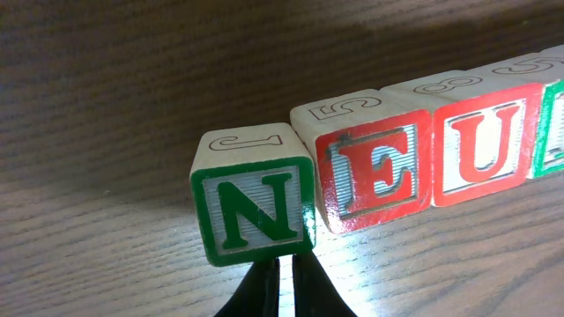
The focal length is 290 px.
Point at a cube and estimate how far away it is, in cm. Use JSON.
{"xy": [251, 173], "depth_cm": 6.3}
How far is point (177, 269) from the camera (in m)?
0.110
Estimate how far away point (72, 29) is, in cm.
7.5
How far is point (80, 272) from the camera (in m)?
0.103
